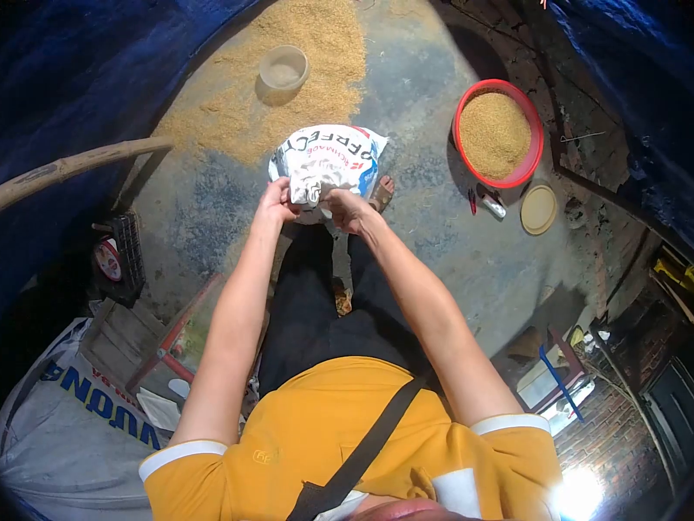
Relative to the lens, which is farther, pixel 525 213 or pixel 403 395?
pixel 525 213

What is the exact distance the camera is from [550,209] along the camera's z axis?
1.12 m

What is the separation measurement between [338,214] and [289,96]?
26.69 inches

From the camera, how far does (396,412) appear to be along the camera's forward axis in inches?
9.57

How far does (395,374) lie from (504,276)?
1264 millimetres

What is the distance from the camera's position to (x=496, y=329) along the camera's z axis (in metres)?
1.47

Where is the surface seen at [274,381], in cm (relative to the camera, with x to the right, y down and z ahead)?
(-12.5, 20.8, 41.5)

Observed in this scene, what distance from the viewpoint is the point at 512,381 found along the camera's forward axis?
1.78 meters

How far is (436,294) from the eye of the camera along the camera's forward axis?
34.0 centimetres

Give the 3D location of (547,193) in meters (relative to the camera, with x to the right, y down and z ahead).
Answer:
(1.064, -0.355, 1.084)

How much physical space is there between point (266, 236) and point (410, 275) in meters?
0.24

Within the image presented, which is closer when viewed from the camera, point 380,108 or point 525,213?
point 380,108

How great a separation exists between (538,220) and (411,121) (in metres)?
0.86

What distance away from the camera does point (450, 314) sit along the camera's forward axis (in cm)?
32.3

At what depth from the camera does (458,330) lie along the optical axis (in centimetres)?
30.5

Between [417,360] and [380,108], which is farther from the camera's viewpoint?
[380,108]

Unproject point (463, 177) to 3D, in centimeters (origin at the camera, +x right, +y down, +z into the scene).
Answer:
(52.1, -37.0, 107.0)

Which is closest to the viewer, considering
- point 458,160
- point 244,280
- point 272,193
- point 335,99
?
point 244,280

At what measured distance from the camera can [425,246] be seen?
47.80 inches

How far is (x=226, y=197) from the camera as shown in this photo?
1.07 meters

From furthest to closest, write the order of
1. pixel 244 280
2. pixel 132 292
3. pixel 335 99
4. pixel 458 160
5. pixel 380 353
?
pixel 132 292 > pixel 458 160 > pixel 335 99 > pixel 380 353 > pixel 244 280

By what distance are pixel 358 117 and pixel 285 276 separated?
2.238 feet

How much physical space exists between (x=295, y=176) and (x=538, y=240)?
1.40 meters
